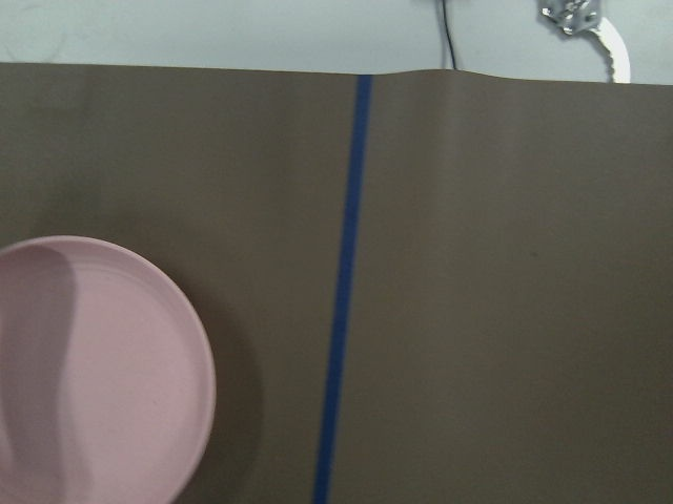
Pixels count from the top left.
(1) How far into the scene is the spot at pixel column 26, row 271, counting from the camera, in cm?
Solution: Estimated at 31.9 centimeters.
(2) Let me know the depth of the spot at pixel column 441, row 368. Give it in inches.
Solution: Estimated at 12.4 inches.
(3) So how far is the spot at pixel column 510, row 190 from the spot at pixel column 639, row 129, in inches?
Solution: Close to 3.6 inches.
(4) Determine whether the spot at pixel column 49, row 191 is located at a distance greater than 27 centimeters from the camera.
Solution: yes
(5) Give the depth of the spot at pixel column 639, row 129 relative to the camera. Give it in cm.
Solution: Its depth is about 31.6 centimeters.
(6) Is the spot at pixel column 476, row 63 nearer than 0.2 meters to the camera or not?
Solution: no
